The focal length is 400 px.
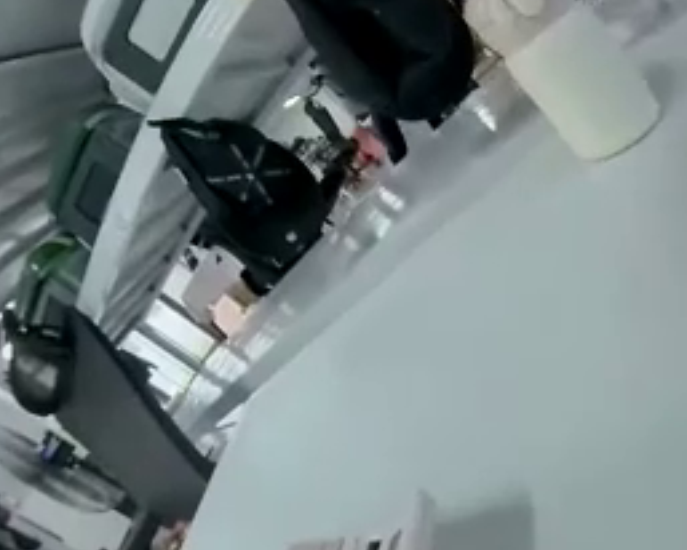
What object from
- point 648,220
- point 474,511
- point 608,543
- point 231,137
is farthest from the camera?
point 231,137

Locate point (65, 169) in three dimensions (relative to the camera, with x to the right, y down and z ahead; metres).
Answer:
(-0.563, -0.255, 0.775)

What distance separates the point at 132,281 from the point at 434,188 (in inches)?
33.41

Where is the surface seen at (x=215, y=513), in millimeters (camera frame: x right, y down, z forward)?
(-142, 253, 371)

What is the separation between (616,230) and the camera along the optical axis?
0.20m

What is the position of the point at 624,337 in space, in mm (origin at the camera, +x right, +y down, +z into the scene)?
(115, 18, 150)

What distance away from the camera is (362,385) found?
0.31 meters

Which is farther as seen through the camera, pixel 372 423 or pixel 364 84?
pixel 364 84

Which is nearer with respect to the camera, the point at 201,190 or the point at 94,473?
the point at 201,190

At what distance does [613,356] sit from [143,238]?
3.184 feet

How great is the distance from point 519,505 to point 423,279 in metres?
0.25

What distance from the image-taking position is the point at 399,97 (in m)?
0.45

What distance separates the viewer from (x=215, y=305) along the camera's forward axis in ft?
9.46

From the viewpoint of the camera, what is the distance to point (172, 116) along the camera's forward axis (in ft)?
1.84

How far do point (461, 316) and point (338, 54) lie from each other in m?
0.33

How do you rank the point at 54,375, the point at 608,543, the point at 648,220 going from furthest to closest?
the point at 54,375, the point at 648,220, the point at 608,543

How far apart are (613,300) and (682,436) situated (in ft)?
0.26

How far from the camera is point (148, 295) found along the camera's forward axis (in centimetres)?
138.3

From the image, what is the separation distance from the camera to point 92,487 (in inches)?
60.12

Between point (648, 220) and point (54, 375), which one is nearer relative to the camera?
point (648, 220)

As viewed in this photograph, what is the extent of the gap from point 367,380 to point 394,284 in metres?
0.14

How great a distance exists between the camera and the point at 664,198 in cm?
18.9

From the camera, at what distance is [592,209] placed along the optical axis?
0.772ft
